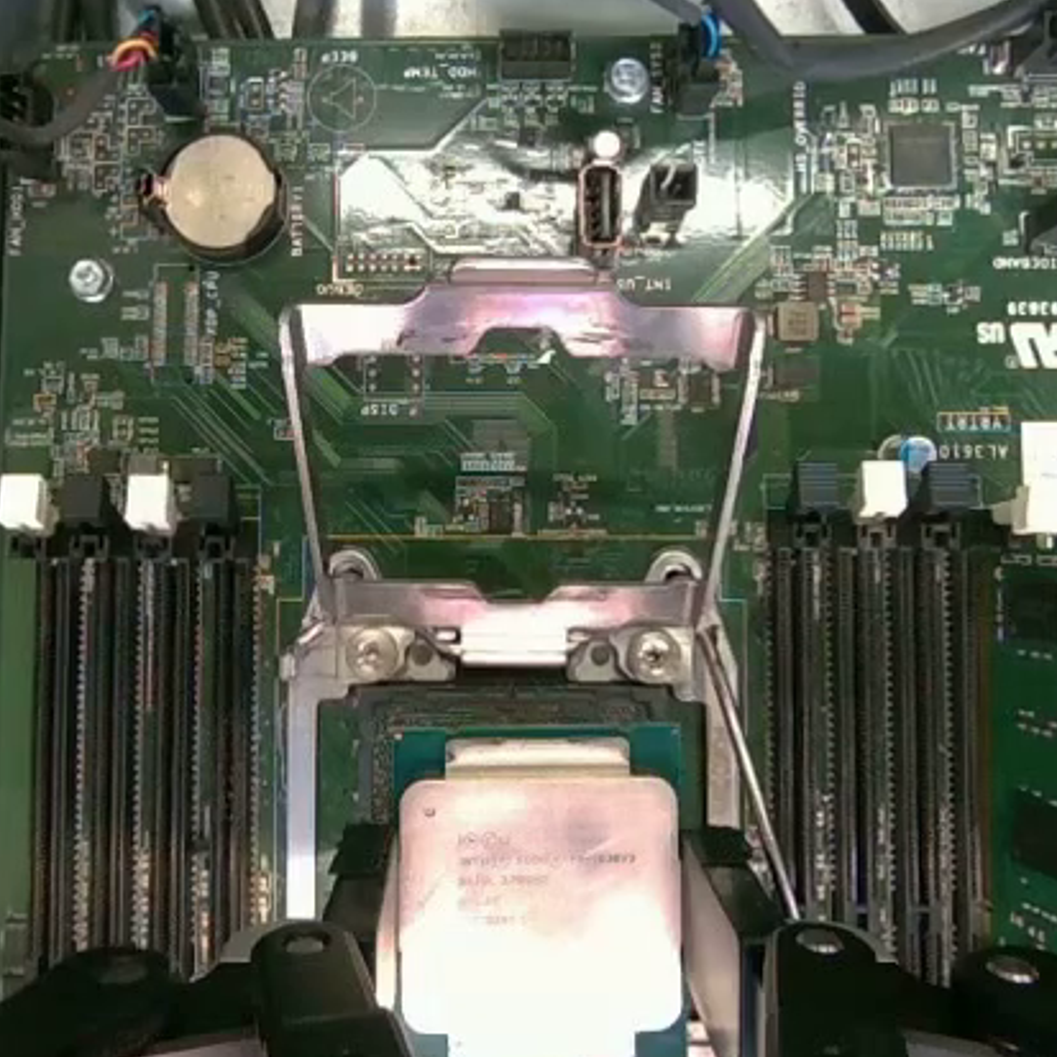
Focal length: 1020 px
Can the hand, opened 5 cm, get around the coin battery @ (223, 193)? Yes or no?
yes

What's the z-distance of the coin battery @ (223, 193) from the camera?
~0.173 m

